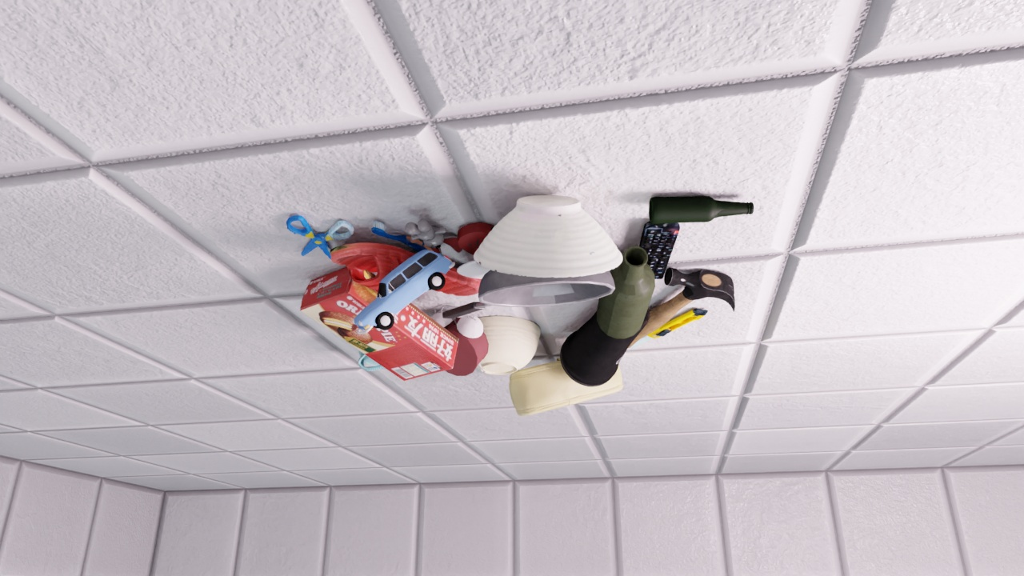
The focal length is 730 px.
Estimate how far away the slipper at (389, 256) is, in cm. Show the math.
Opposite edges: (345, 267), (478, 279)
Actual size across the line of sight: about 19.0 cm
Size in pixels = sqrt((478 - 345)^2 + (279 - 267)^2) = 134 px
Depth = focal length * actual size / size in pixels = 730 * 19.0 / 134 = 103.5 cm
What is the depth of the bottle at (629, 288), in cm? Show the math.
Opposite edges: (642, 248), (610, 337)
Actual size across the line of sight: about 13.2 cm
Size in pixels = sqrt((642 - 610)^2 + (337 - 248)^2) = 95 px
Depth = focal length * actual size / size in pixels = 730 * 13.2 / 95 = 101.4 cm
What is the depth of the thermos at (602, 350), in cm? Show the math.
Opposite edges: (597, 313), (565, 371)
Actual size across the line of sight: about 11.1 cm
Size in pixels = sqrt((597 - 565)^2 + (371 - 313)^2) = 66 px
Depth = focal length * actual size / size in pixels = 730 * 11.1 / 66 = 122.8 cm
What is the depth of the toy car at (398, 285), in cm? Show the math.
Opposite edges: (355, 326), (445, 257)
Actual size across the line of sight: about 14.8 cm
Size in pixels = sqrt((445 - 355)^2 + (326 - 257)^2) = 113 px
Depth = focal length * actual size / size in pixels = 730 * 14.8 / 113 = 95.6 cm
